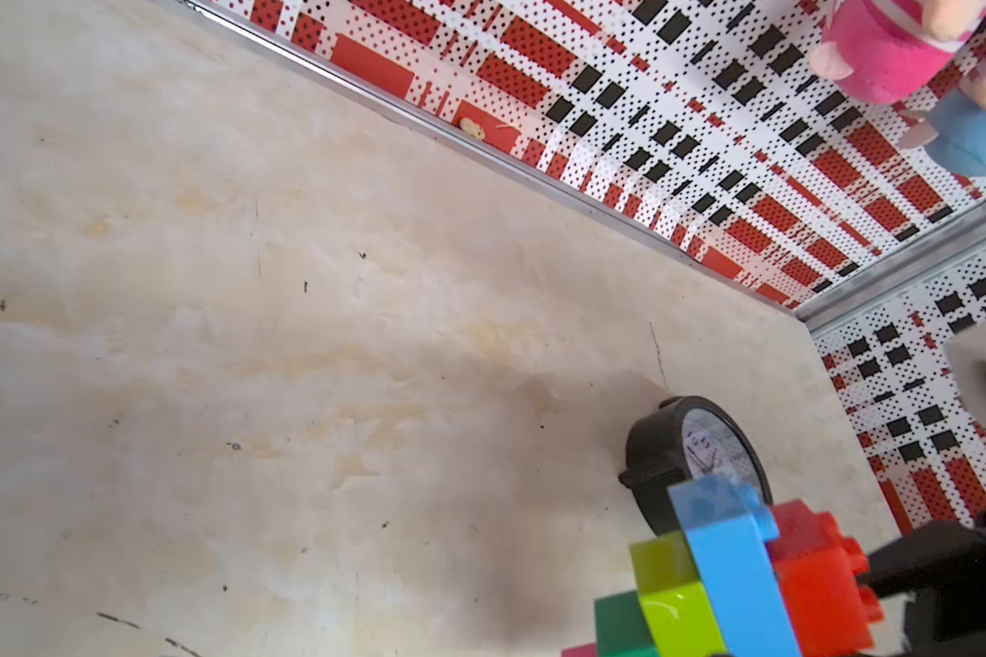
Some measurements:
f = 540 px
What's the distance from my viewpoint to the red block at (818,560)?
154 mm

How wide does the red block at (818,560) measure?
26 mm

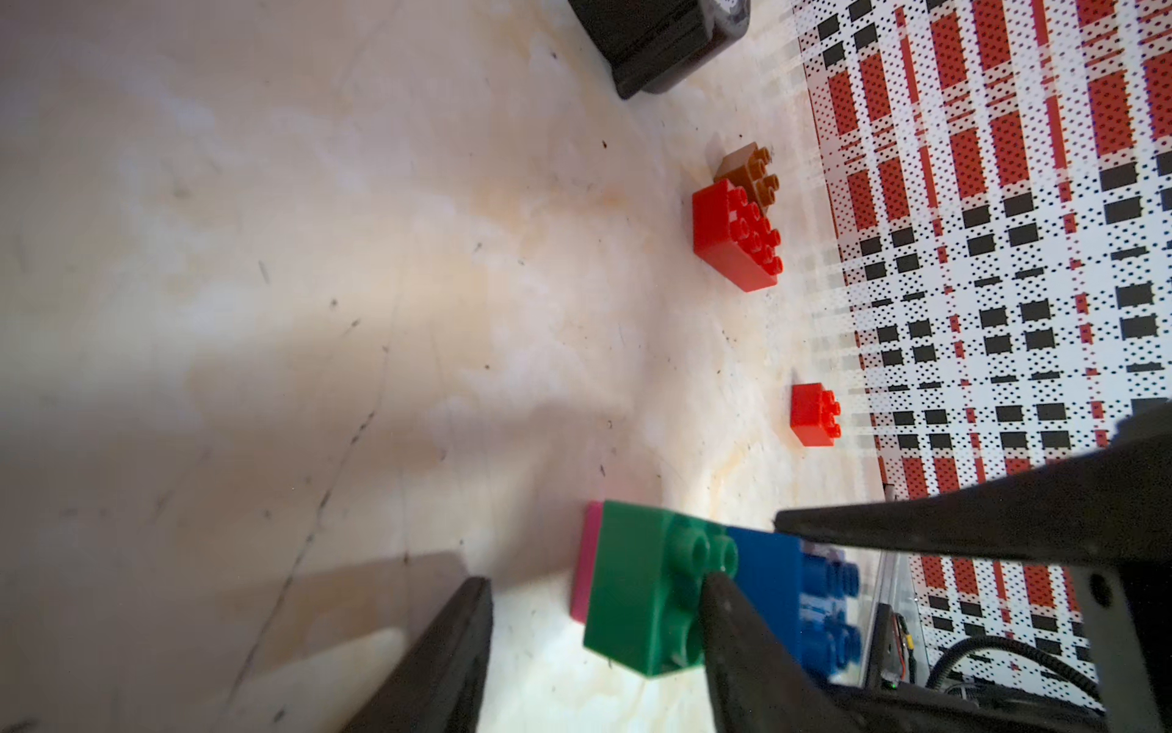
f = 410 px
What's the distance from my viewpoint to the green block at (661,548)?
92 mm

